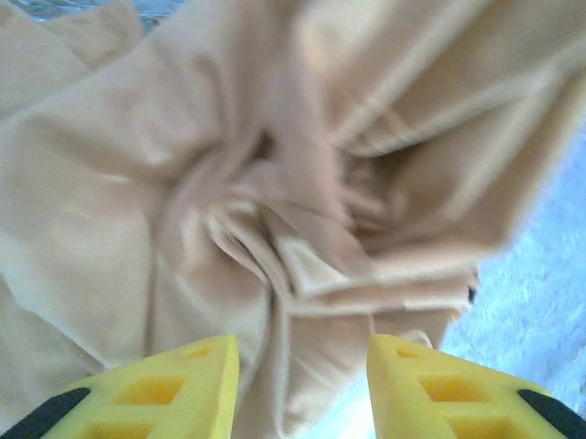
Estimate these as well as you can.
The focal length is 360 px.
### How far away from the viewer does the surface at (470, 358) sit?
19.8 centimetres

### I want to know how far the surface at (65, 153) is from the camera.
12.0 centimetres

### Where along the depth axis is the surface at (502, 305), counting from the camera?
21.5 centimetres

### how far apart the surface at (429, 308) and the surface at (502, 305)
7.3 centimetres

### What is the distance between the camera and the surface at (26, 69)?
16.2 centimetres

